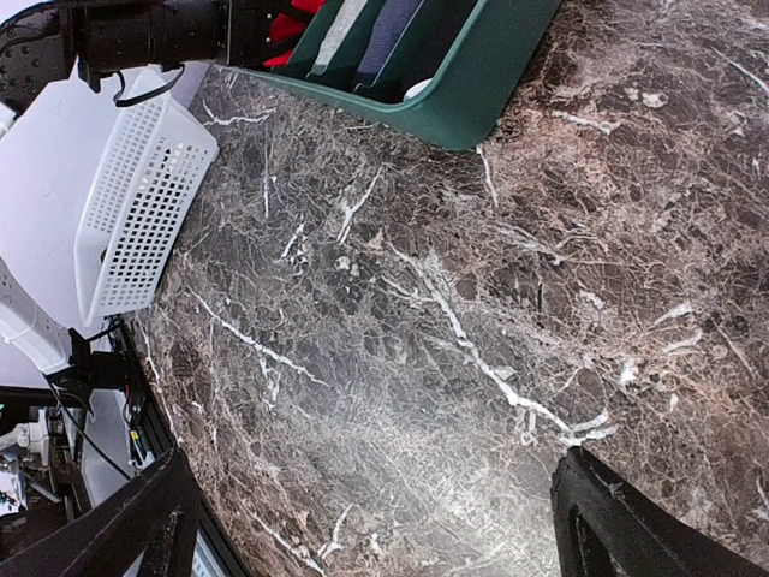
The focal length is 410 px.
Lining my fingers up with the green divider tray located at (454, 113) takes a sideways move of 4.6 cm to the right.
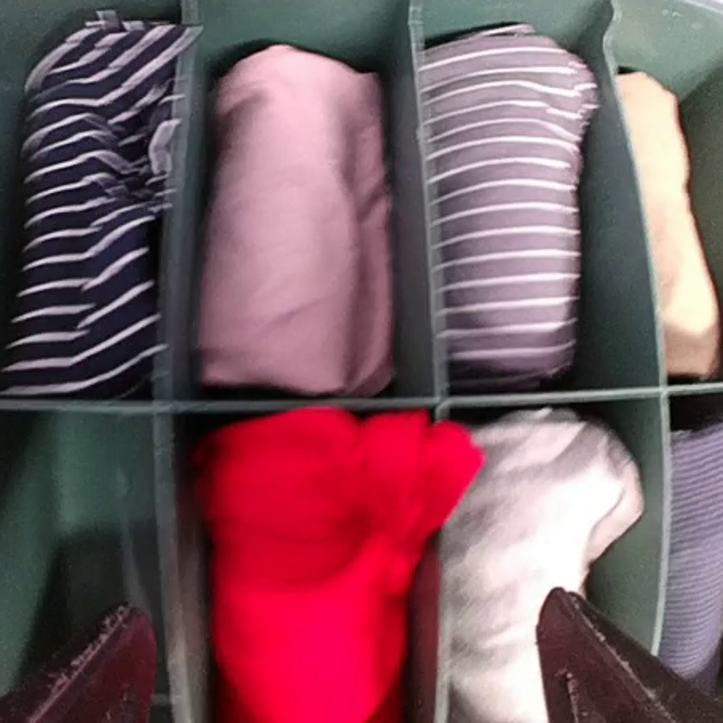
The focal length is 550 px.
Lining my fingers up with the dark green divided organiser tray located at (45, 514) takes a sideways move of 9.9 cm to the left.
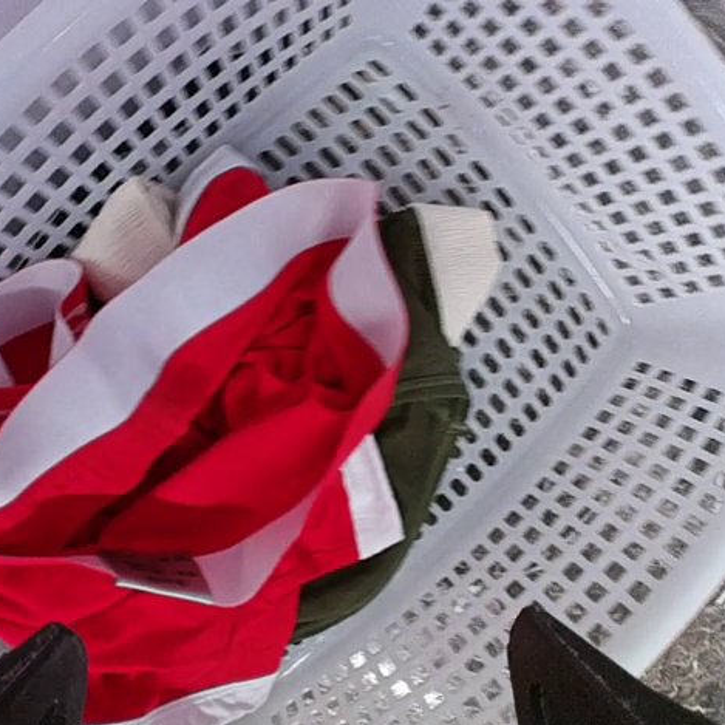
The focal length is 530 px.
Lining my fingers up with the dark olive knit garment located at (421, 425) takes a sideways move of 5.0 cm to the right.
